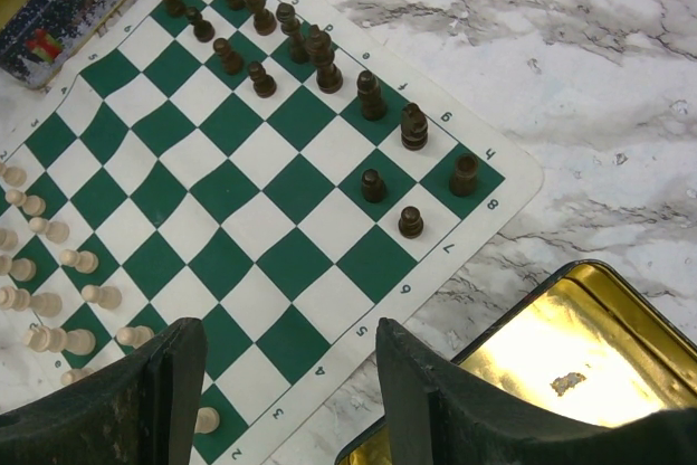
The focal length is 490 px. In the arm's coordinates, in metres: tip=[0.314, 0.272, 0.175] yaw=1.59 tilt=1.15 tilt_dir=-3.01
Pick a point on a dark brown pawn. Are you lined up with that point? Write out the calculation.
Dark brown pawn: at (231, 60)
Spot straight below the gripper: (356, 363)
Gap right in the picture ≈ -0.080 m
Gap up in the picture ≈ 0.214 m
Picture right, in the arm's axes = (cos(yaw), sin(yaw)) = (cos(1.59), sin(1.59)) = (-0.019, 1.000)
Picture up, in the arm's axes = (-sin(yaw), cos(yaw)) = (-1.000, -0.019)
Move = gap right × picture right + gap up × picture up = -0.080 × (-0.019, 1.000) + 0.214 × (-1.000, -0.019) = (-0.212, -0.084) m
New position = tip + move = (0.314, 0.272) + (-0.212, -0.084) = (0.102, 0.188) m
Length of the move = √((-0.212)² + (-0.084)²) = 0.228 m
Lined up (within 0.02 m)? 0.228 ≥ 0.02, so no
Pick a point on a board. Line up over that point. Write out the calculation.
Board: at (196, 176)
Spot straight below the gripper: (356, 363)
Gap right in the picture ≈ -0.110 m
Gap up in the picture ≈ 0.133 m
Picture right, in the arm's axes = (cos(yaw), sin(yaw)) = (cos(1.59), sin(1.59)) = (-0.019, 1.000)
Picture up, in the arm's axes = (-sin(yaw), cos(yaw)) = (-1.000, -0.019)
Move = gap right × picture right + gap up × picture up = -0.110 × (-0.019, 1.000) + 0.133 × (-1.000, -0.019) = (-0.131, -0.113) m
New position = tip + move = (0.314, 0.272) + (-0.131, -0.113) = (0.183, 0.159) m
Length of the move = √((-0.131)² + (-0.113)²) = 0.173 m
Lined up to begin with (within 0.02 m)? 0.173 ≥ 0.02, so no
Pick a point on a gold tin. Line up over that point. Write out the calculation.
Gold tin: at (583, 351)
Spot straight below the gripper: (356, 363)
Gap right in the picture ≈ 0.126 m
Gap up in the picture ≈ 0.003 m
Picture right, in the arm's axes = (cos(yaw), sin(yaw)) = (cos(1.59), sin(1.59)) = (-0.019, 1.000)
Picture up, in the arm's axes = (-sin(yaw), cos(yaw)) = (-1.000, -0.019)
Move = gap right × picture right + gap up × picture up = 0.126 × (-0.019, 1.000) + 0.003 × (-1.000, -0.019) = (-0.005, 0.126) m
New position = tip + move = (0.314, 0.272) + (-0.005, 0.126) = (0.309, 0.398) m
Length of the move = √((-0.005)² + 0.126²) = 0.126 m
Lined up to begin with (within 0.02 m)? 0.126 ≥ 0.02, so no
